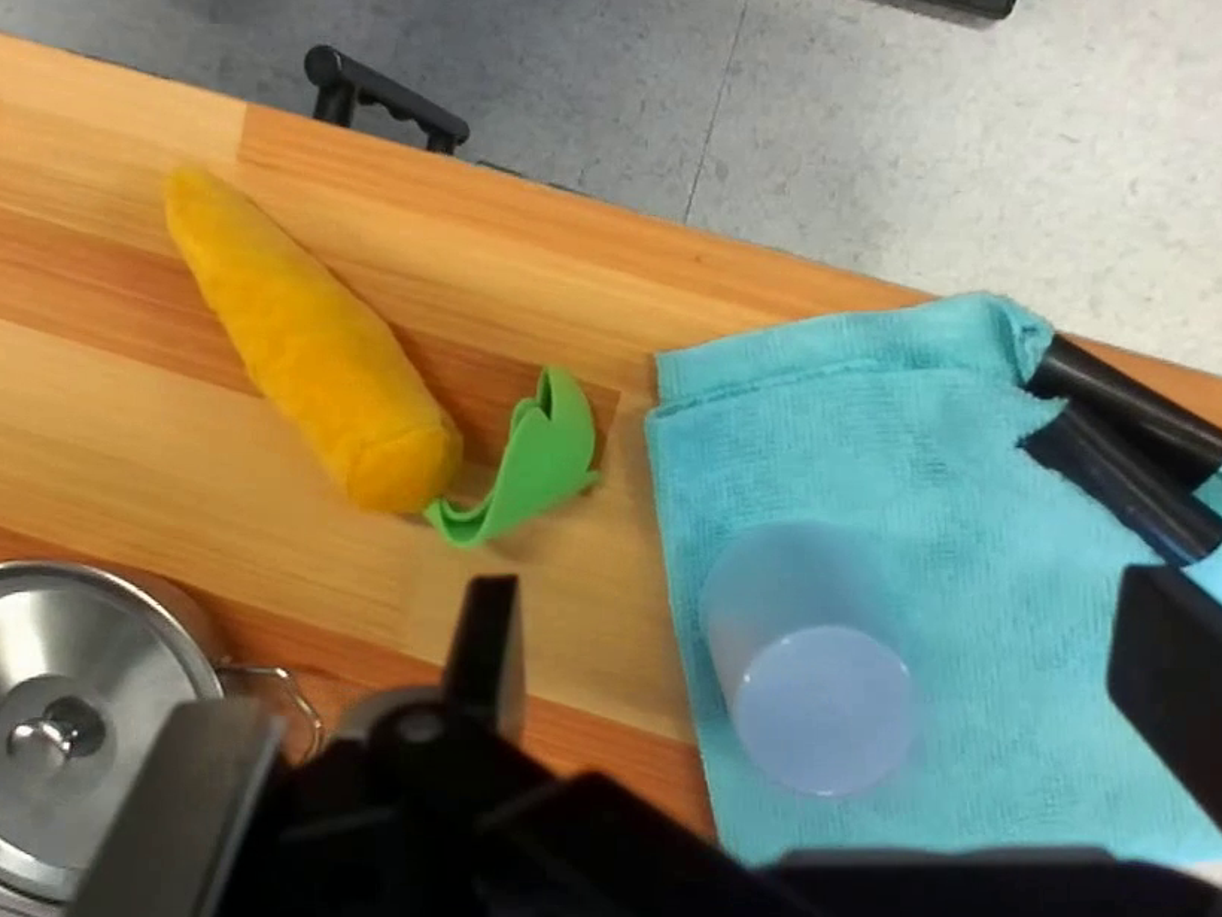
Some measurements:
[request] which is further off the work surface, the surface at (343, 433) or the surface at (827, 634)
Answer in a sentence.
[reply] It's the surface at (827, 634).
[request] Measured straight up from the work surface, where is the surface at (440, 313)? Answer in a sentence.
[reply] It's 0.0 cm up.
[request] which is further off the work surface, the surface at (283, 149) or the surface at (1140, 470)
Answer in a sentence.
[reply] The surface at (1140, 470) is higher.
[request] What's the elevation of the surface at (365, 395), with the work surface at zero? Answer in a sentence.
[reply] It's 4.0 cm up.
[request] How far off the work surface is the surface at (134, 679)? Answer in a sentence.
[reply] Its height is 3.3 cm.
